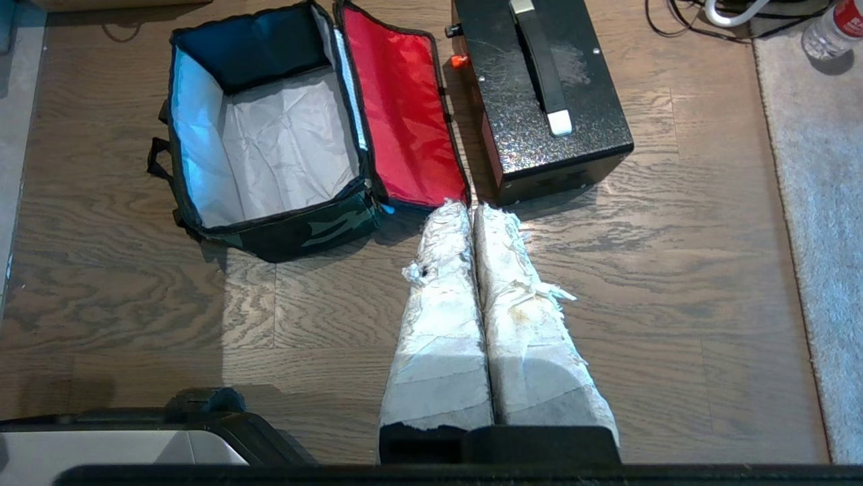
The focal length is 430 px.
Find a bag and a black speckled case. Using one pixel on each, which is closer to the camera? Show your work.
Bag: at (310, 144), depth ~ 65.4 cm
Black speckled case: at (543, 164), depth ~ 49.3 cm
Compare the depths: 49.3 < 65.4
Closer to the camera: black speckled case
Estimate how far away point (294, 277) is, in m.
0.62
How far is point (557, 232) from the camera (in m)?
0.61
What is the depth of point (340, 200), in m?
0.49
